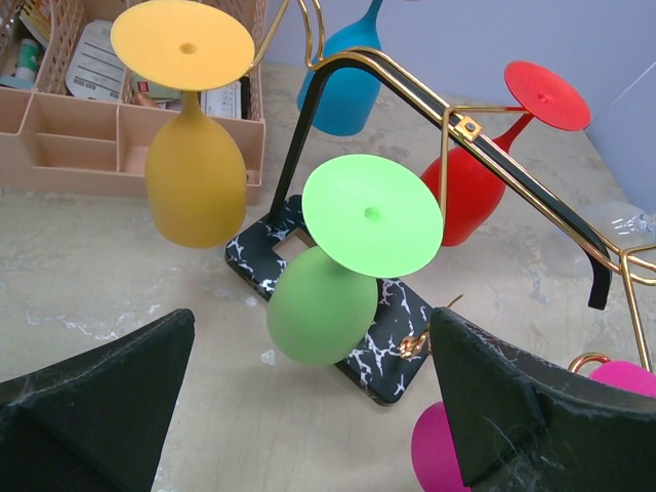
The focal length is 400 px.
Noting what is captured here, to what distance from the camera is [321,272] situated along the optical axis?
259 millimetres

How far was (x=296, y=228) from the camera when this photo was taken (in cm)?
50.7

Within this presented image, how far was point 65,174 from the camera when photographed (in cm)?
43.4

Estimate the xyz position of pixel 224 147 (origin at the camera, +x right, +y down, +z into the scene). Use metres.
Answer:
(-0.079, -0.074, 0.289)

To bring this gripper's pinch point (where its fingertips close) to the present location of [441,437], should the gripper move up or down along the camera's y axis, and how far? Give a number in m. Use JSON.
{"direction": "down", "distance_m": 0.117}

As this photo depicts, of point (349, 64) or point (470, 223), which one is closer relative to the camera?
point (349, 64)

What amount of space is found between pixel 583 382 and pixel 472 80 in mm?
849

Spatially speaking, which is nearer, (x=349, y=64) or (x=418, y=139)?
(x=349, y=64)

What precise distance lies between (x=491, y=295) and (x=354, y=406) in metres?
0.271

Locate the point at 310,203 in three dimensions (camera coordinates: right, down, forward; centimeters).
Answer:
(-1.1, -2.3, 19.7)

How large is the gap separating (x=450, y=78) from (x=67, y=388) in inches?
33.72

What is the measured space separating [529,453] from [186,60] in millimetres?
221

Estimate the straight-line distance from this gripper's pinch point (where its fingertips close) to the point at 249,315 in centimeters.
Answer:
32.0

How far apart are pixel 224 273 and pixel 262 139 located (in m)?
0.168

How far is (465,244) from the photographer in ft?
2.012

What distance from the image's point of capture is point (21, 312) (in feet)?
1.261

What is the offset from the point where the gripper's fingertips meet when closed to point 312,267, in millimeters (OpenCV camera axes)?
(-6, -13, 117)

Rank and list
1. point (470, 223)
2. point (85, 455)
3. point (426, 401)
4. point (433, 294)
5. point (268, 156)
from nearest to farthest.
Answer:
point (85, 455), point (470, 223), point (426, 401), point (433, 294), point (268, 156)

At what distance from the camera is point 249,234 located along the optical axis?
1.582 feet

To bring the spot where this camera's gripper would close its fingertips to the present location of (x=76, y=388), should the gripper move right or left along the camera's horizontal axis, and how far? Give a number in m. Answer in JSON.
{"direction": "left", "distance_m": 0.043}

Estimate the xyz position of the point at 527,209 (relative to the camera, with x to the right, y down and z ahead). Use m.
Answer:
(0.344, -0.071, 0.702)

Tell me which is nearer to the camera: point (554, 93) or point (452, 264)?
point (554, 93)

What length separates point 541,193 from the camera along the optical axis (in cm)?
26.1

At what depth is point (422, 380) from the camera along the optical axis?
475 millimetres

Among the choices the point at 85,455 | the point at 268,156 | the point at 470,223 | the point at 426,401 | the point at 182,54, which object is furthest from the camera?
the point at 268,156

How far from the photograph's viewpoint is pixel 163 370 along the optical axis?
12.0cm

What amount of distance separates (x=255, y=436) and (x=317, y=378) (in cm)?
8.6
